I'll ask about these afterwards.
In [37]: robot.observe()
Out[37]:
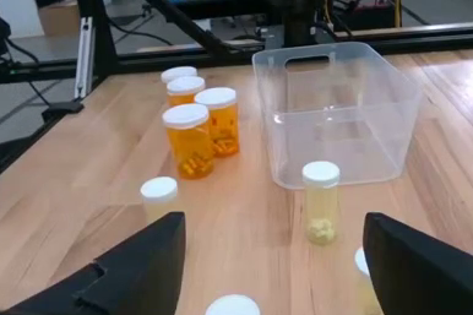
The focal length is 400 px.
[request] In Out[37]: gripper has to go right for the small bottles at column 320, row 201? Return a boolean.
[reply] true
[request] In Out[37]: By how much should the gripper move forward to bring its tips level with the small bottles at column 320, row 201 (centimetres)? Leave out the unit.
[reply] 15.9
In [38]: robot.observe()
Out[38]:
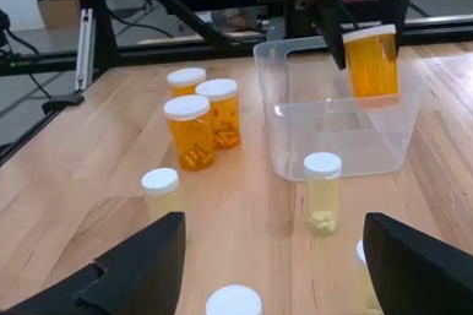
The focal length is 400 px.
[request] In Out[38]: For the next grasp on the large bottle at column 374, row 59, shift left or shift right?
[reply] right
